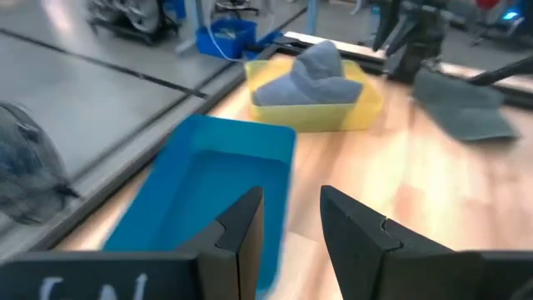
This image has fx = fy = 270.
Input: For the blue bin seen at (208, 183), what's the left/right correction for the gripper in cm? Leave out the unit. Count left as positive.
Output: +10.7
Input: Quick one: depth of the yellow bin seen at (334, 112) in cm? Leave out the unit.
Output: 50.5
Input: Which way must you shift to be aligned with the yellow bin seen at (334, 112): left or right?
Output: right
